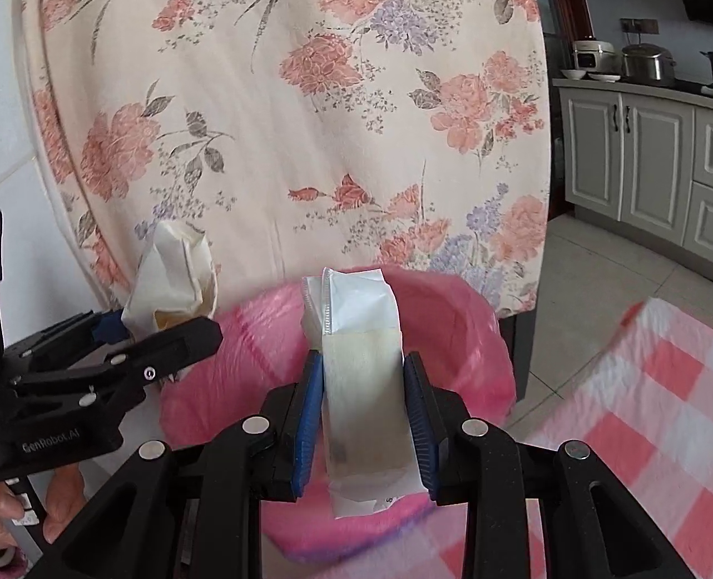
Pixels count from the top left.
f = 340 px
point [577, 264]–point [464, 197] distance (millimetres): 1217
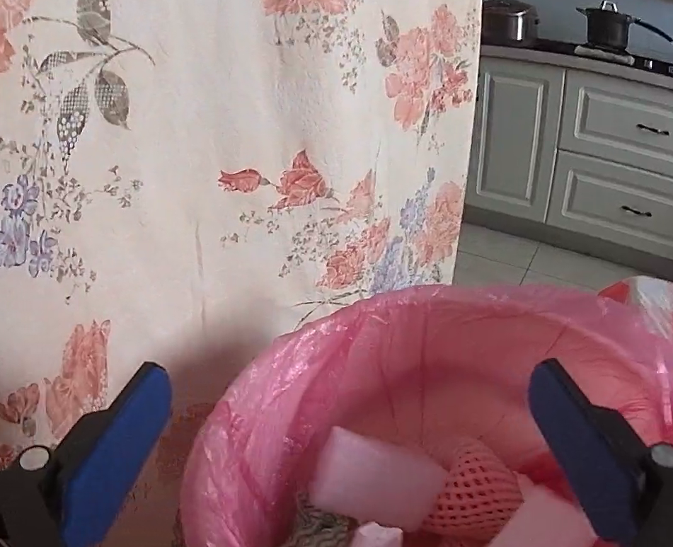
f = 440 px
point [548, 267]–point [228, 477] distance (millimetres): 1640
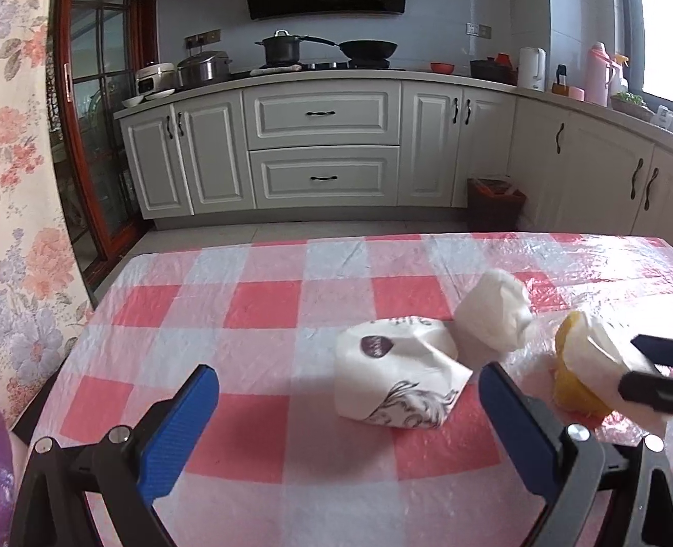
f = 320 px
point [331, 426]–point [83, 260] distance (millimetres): 2042
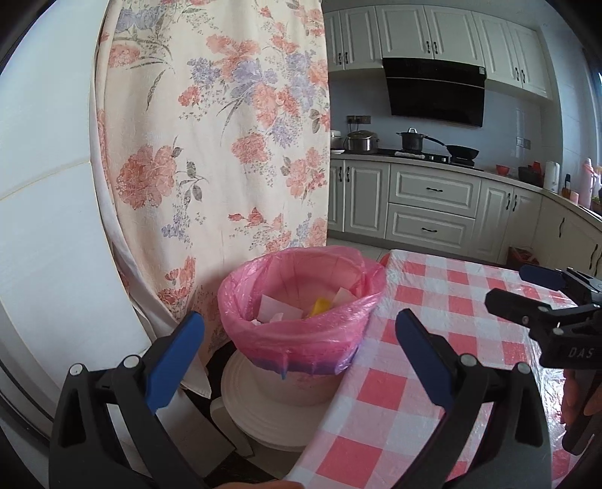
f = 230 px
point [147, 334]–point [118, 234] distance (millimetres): 178
